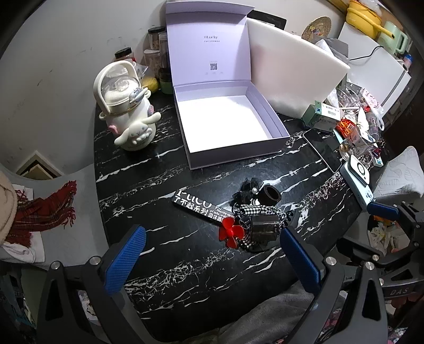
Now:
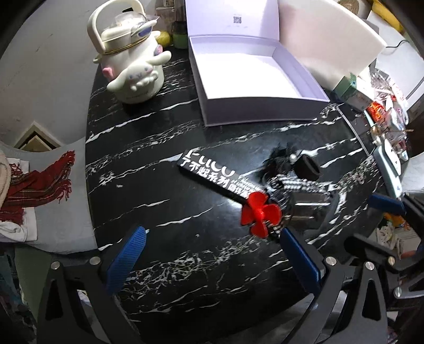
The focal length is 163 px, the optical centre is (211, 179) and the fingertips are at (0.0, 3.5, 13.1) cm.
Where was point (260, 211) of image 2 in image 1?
[230, 230]
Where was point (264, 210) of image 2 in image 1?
[233, 230]
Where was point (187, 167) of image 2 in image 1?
[179, 203]
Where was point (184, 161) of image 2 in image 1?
[176, 198]
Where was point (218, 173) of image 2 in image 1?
[200, 206]
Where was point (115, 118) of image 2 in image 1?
[119, 162]
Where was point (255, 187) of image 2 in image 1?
[227, 214]
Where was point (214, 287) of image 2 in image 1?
[204, 286]
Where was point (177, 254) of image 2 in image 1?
[176, 263]
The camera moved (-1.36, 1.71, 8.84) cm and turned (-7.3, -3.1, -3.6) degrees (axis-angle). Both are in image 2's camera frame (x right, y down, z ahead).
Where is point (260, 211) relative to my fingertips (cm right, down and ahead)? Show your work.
In image 1: (230, 230)
Lens distortion: small
Without the rotation = (230, 230) rotated by (7.3, 3.1, 3.6) degrees = (236, 210)
Disparity in x = 236 - 260 = -24 px
Pixels from centre = 236 - 211 = 25 px
Depth = (focal length * move right - pixels from centre * move ahead) / disparity = (163 * (-1.36) - 25 * 8.84) / (-24) = (-221.68 - 221) / (-24) = -442.68 / (-24) = 18.4 cm
Right of the camera ~ 5.8 cm
Down from the camera ~ 3.8 cm
Offset = (right, down, depth) - fingertips = (5.8, 3.8, 18.4) - (0.0, 3.5, 13.1) = (5.8, 0.3, 5.3) cm
Between the fingers? no
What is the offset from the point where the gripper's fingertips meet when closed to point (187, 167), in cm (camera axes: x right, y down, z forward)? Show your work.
In image 1: (179, 203)
Lens distortion: small
Without the rotation = (179, 203) rotated by (7.3, 3.1, 3.6) degrees = (188, 180)
Disparity in y = 180 - 167 = 13 px
Pixels from centre = 180 - 179 = 1 px
Depth = (focal length * move down - pixels from centre * move ahead) / disparity = (163 * 1.71 - 1 * 8.84) / 13 = (278.73 - 8.84) / 13 = 269.89 / 13 = 20.8 cm
Right of the camera = (x - centre x) * depth / focal length = (187 - 211) * 20.8 / 163 = -3.1 cm
Down from the camera = (y - centre y) * depth / focal length = (167 - 179) * 20.8 / 163 = -1.5 cm
Offset = (right, down, depth) - fingertips = (-3.1, -1.5, 20.8) - (0.0, 3.5, 13.1) = (-3.1, -5.0, 7.7) cm
Between the fingers? no
